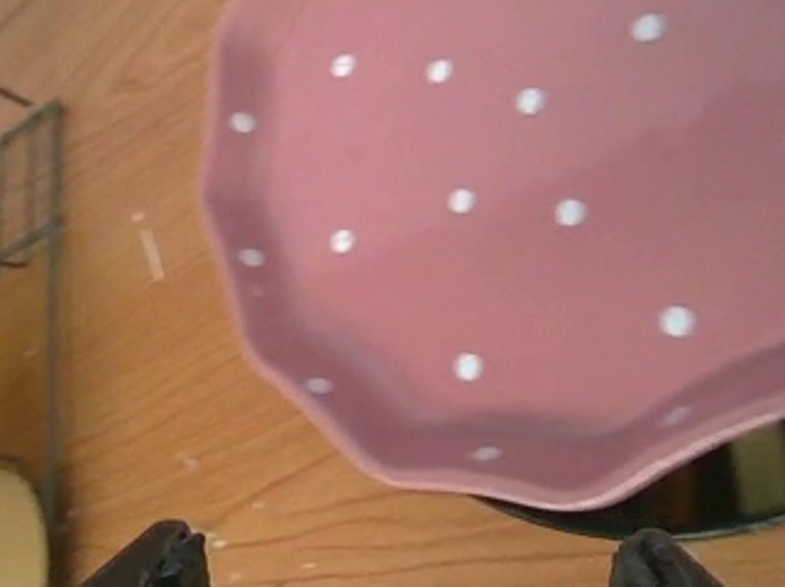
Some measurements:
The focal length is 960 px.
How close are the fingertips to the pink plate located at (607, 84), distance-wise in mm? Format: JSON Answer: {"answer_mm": 147}
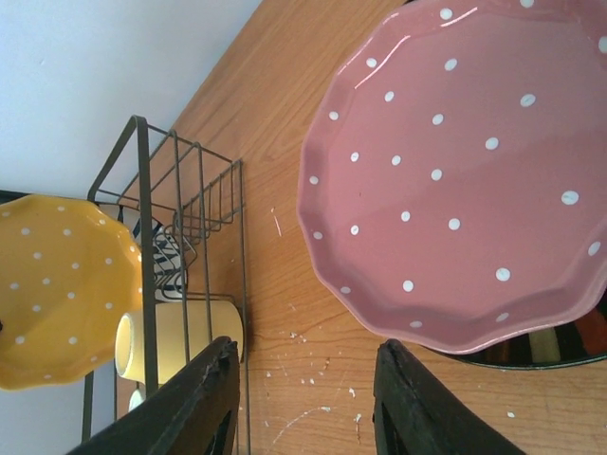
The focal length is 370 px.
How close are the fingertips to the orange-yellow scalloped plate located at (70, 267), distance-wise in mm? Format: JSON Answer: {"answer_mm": 399}
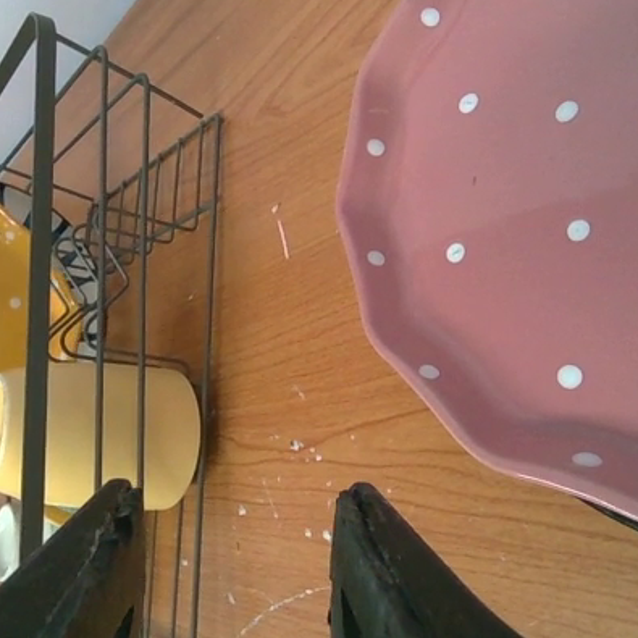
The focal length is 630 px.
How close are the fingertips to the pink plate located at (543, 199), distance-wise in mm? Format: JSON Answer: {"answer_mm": 138}
